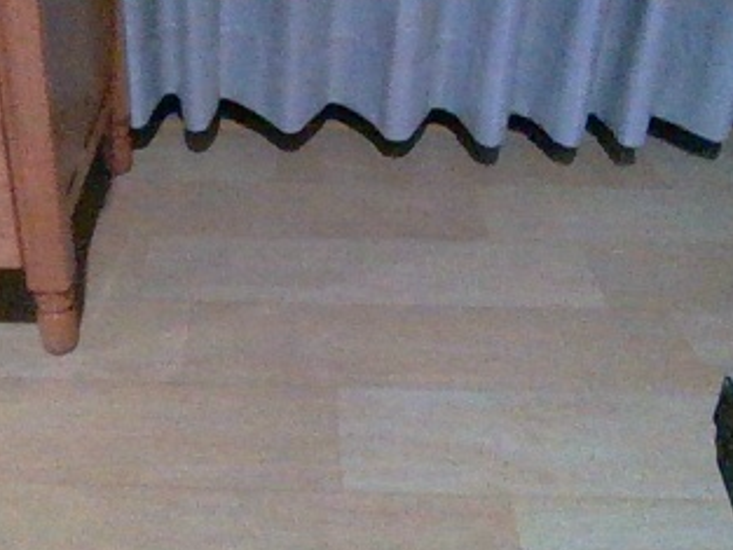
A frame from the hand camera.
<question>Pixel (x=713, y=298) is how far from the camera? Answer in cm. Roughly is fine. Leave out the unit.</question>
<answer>108</answer>
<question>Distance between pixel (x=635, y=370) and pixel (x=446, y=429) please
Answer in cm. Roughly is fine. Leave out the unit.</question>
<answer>22</answer>
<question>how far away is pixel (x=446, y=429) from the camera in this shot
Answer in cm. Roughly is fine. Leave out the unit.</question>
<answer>88</answer>
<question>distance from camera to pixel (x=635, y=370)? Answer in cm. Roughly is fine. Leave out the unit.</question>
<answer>96</answer>
